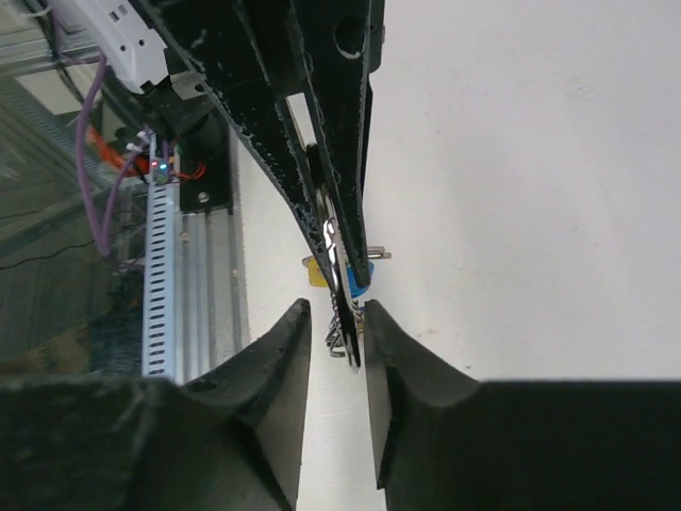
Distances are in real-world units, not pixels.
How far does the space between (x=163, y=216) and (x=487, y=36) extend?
1.742ft

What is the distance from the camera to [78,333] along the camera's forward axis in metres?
0.625

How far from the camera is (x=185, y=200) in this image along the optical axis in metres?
0.543

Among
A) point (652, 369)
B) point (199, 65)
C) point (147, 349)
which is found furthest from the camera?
point (147, 349)

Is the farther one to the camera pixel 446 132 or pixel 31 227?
pixel 31 227

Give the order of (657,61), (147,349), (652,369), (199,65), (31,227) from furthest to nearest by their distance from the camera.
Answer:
(31,227), (657,61), (147,349), (652,369), (199,65)

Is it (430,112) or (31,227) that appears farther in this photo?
(31,227)

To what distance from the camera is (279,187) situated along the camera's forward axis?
0.120 m

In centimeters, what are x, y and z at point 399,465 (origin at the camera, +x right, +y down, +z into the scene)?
(1.0, 3.5, 7.0)

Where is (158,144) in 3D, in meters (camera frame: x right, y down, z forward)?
(-0.266, -0.165, 0.595)

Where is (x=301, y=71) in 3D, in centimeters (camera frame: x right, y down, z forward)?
(-1.0, -4.7, 10.3)

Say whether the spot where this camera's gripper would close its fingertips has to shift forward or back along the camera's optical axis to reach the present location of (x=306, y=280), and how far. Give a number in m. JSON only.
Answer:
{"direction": "forward", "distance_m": 0.340}

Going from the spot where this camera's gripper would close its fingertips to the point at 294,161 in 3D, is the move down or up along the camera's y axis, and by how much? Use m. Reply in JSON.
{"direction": "up", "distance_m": 0.045}

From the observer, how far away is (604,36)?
58.7 centimetres

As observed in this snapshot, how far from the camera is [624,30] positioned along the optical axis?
23.16 inches

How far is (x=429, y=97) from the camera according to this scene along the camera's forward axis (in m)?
0.574

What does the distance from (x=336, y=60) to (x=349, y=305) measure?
0.231ft

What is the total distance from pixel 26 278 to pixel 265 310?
48.2cm

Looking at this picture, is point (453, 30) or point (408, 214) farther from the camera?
point (453, 30)

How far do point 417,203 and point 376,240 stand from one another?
7.1cm

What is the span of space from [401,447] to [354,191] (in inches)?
2.98

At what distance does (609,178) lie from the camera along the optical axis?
50.4 centimetres

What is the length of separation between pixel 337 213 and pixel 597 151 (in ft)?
1.714

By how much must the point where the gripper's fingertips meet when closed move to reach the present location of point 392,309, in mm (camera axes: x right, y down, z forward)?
(58, 40, 319)

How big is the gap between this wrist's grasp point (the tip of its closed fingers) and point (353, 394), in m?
0.315

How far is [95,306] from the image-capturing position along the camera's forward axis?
638mm

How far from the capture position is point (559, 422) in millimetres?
32
